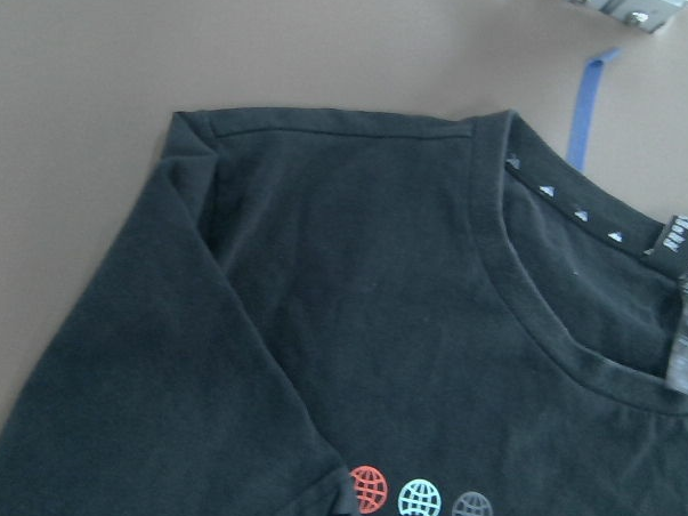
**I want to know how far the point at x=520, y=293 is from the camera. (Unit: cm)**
24.1 centimetres

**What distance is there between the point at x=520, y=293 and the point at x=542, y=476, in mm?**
78 millimetres

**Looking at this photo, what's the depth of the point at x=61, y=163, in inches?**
8.6 inches

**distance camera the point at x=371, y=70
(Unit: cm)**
25.6 centimetres

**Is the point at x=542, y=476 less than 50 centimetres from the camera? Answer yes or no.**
yes

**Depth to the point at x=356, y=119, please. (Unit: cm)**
24.7 centimetres

